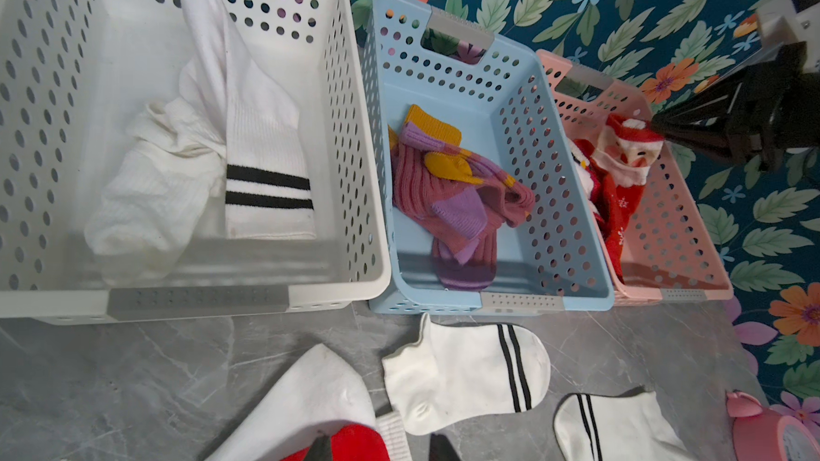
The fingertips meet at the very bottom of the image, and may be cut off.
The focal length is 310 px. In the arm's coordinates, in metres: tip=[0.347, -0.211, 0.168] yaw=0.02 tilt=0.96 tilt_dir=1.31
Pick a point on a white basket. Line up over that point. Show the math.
White basket: at (73, 59)
Going straight down, the gripper lands at: (307, 439)
Error right in the image ≈ -0.195 m
Error up in the image ≈ 0.232 m
Image right, in the arm's axes = (cos(yaw), sin(yaw)) = (cos(0.02), sin(0.02)) = (1.000, 0.020)
Image up, in the arm's axes = (-sin(yaw), cos(yaw)) = (-0.020, 1.000)
Move = error right × image right + error up × image up = -0.195 × (1.000, 0.020) + 0.232 × (-0.020, 1.000) = (-0.200, 0.228) m
New position = tip + move = (0.347, -0.211) + (-0.200, 0.228) = (0.147, 0.017) m
Length of the move = √((-0.200)² + 0.228²) = 0.303 m
Already lined up (within 0.02 m)? 0.303 ≥ 0.02, so no
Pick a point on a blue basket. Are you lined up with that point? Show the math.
Blue basket: at (491, 97)
Going straight down, the gripper lands at: (307, 439)
Error right in the image ≈ 0.193 m
Error up in the image ≈ 0.375 m
Image right, in the arm's axes = (cos(yaw), sin(yaw)) = (cos(0.02), sin(0.02)) = (1.000, 0.020)
Image up, in the arm's axes = (-sin(yaw), cos(yaw)) = (-0.020, 1.000)
Move = error right × image right + error up × image up = 0.193 × (1.000, 0.020) + 0.375 × (-0.020, 1.000) = (0.185, 0.379) m
New position = tip + move = (0.347, -0.211) + (0.185, 0.379) = (0.532, 0.168) m
Length of the move = √(0.185² + 0.379²) = 0.422 m
Lined up (within 0.02 m)? 0.422 ≥ 0.02, so no
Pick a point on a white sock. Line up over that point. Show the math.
White sock: at (620, 443)
Going straight down, the gripper lands at: (307, 439)
Error right in the image ≈ 0.330 m
Error up in the image ≈ -0.009 m
Image right, in the arm's axes = (cos(yaw), sin(yaw)) = (cos(0.02), sin(0.02)) = (1.000, 0.020)
Image up, in the arm's axes = (-sin(yaw), cos(yaw)) = (-0.020, 1.000)
Move = error right × image right + error up × image up = 0.330 × (1.000, 0.020) + (-0.009) × (-0.020, 1.000) = (0.330, -0.002) m
New position = tip + move = (0.347, -0.211) + (0.330, -0.002) = (0.677, -0.213) m
Length of the move = √(0.330² + (-0.002)²) = 0.330 m
Already lined up (within 0.02 m)? 0.330 ≥ 0.02, so no
